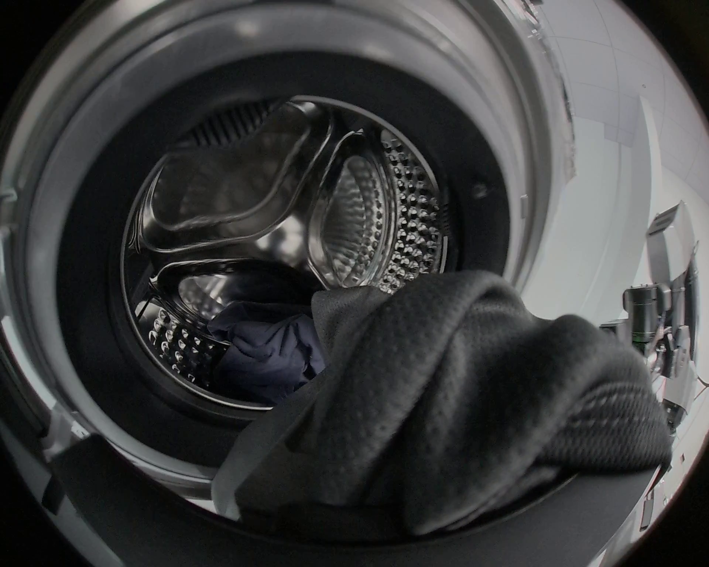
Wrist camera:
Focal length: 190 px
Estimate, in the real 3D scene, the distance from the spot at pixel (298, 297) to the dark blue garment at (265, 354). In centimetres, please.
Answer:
15.8 centimetres.
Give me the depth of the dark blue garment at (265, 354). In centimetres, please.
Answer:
23.5 centimetres.
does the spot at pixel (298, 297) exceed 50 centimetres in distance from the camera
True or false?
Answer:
False.
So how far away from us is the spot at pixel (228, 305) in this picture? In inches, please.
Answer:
12.8 inches.
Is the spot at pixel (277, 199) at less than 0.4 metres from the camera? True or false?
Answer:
True.
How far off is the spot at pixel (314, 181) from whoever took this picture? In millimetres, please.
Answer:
298 millimetres.
